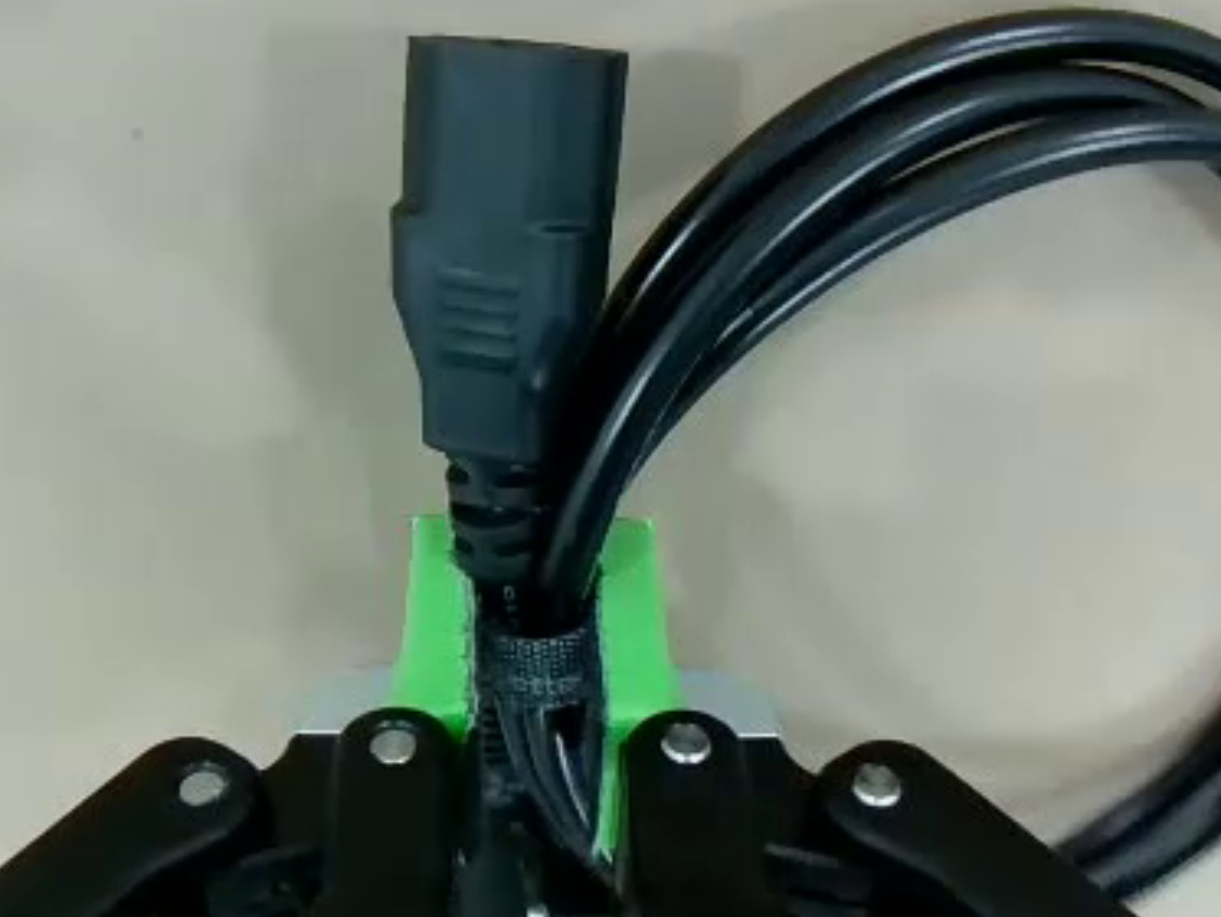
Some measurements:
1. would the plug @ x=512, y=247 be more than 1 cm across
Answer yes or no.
yes
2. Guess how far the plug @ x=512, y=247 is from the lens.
11.6 cm
